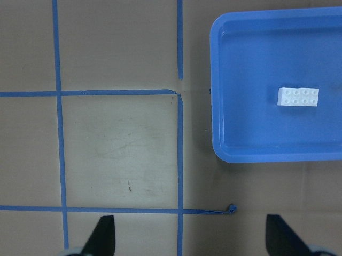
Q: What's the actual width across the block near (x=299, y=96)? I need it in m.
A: 0.032 metres
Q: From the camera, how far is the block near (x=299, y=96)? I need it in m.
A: 0.445 metres
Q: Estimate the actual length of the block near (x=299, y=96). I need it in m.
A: 0.069 metres
